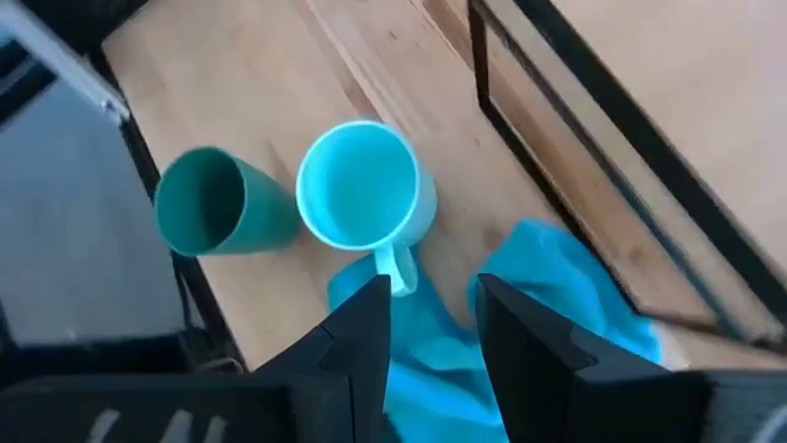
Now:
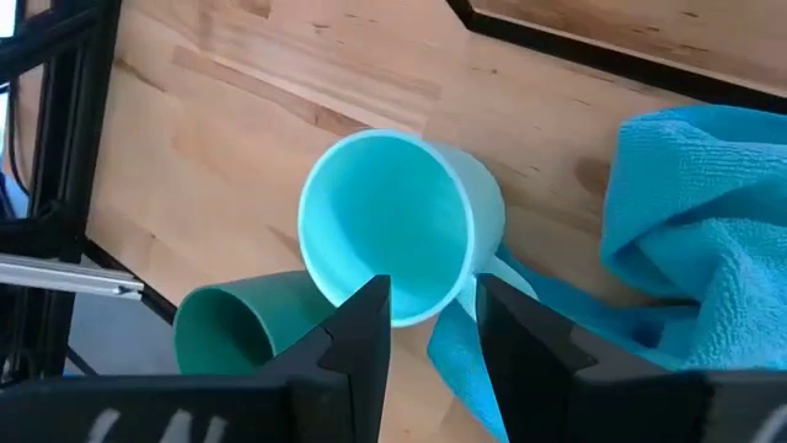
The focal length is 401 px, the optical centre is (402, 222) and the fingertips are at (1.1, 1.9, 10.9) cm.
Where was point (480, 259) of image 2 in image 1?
[399, 241]
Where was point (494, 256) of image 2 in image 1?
[408, 248]
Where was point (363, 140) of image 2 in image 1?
[381, 130]
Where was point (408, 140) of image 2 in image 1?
[407, 149]
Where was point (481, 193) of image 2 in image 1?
[424, 207]
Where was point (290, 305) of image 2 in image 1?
[264, 199]
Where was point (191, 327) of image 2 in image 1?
[176, 179]
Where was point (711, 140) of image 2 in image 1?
[557, 252]
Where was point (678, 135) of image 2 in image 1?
[545, 240]
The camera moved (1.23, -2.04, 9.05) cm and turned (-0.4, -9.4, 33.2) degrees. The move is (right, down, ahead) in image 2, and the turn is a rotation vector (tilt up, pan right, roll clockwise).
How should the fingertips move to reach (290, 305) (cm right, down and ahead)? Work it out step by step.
Match in image 1: (264, 199)
Lens distortion: small
With the camera's turn undone = (264, 199) rotated by (0.4, 9.4, -33.2) degrees = (340, 255)
Shift in x = 340 − 290 = 50 px
Pixels from centre = 340 − 402 = -62 px
Depth = (focal length × move right − pixels from centre × move ahead) / shift = (401 × 1.23 − (-62) × 9.05) / 50 = (493.23 − (-561.1)) / 50 = 1054.33 / 50 = 21.1 cm
Right of the camera = (x − centre x) × depth / focal length = (290 − 402) × 21.1 / 401 = -5.9 cm
Down from the camera = (y − centre y) × depth / focal length = (305 − 222) × 21.1 / 401 = 4.4 cm
Offset = (right, down, depth) − fingertips = (-5.9, 4.4, 21.1) − (1.1, 1.9, 10.9) = (-7.0, 2.5, 10.2) cm
Would closing now pinch that exact spot? no
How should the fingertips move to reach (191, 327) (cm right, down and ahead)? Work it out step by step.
Match in image 1: (176, 179)
Lens distortion: small
With the camera's turn undone = (176, 179) rotated by (0.4, 9.4, -33.2) degrees = (264, 283)
Shift in x = 264 − 191 = 73 px
Pixels from centre = 264 − 402 = -138 px
Depth = (focal length × move right − pixels from centre × move ahead) / shift = (401 × 1.23 − (-138) × 9.05) / 73 = (493.23 − (-1248.9)) / 73 = 1742.13 / 73 = 23.9 cm
Right of the camera ≈ -12.8 cm
Down from the camera ≈ 6.3 cm
Offset = (right, down, depth) − fingertips = (-12.8, 6.3, 23.9) − (1.1, 1.9, 10.9) = (-13.9, 4.4, 13.0) cm
Would closing now pinch that exact spot? no
